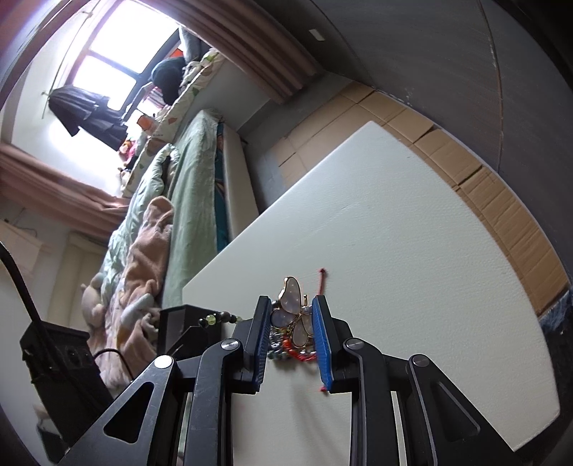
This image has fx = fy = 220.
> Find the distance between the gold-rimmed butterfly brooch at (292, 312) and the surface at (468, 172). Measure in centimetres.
Around 69.7cm.
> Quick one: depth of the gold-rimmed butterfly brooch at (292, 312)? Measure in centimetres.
12.2cm.
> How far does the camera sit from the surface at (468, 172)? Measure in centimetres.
Roughly 47.7cm.
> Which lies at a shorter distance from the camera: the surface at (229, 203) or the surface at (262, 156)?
The closer one is the surface at (229, 203).
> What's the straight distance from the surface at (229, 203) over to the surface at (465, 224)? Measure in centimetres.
Estimated: 73.6cm.
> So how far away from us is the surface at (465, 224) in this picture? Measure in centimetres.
The camera is 12.7cm from the surface at (465, 224).
